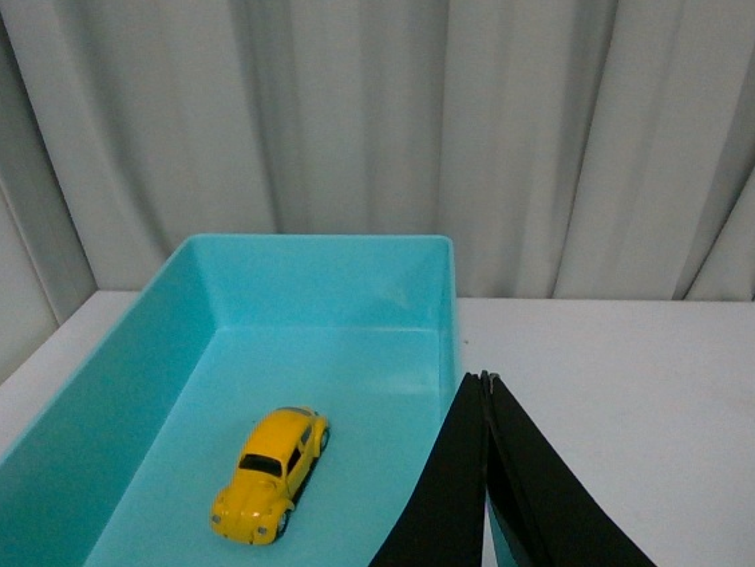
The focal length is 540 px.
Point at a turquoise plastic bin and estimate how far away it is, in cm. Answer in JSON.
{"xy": [249, 326], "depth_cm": 52.6}
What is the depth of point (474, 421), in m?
0.083
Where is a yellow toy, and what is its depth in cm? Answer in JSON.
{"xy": [252, 510], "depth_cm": 31.8}
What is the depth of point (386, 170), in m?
0.499
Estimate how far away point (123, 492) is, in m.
0.363
